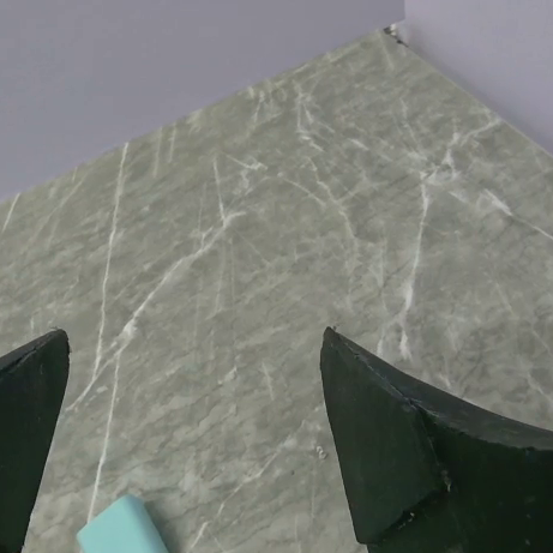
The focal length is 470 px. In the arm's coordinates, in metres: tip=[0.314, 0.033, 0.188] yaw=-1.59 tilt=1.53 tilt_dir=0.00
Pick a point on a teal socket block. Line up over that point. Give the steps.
Teal socket block: pixel (120, 542)
Where the gripper would land: (302, 489)
Error right in the image ≈ -0.104 m
Error up in the image ≈ -0.029 m
Image right, in the arm's axes = (cos(yaw), sin(yaw)) = (cos(-1.59), sin(-1.59)) = (-0.019, -1.000)
Image up, in the arm's axes = (-sin(yaw), cos(yaw)) = (1.000, -0.019)
Move = error right × image right + error up × image up = -0.104 × (-0.019, -1.000) + (-0.029) × (1.000, -0.019) = (-0.027, 0.105) m
Goal = tip + move = (0.314, 0.033) + (-0.027, 0.105) = (0.287, 0.138) m
Length of the move = √((-0.027)² + 0.105²) = 0.108 m
Lined up to begin with (within 0.02 m)? 0.108 ≥ 0.02, so no
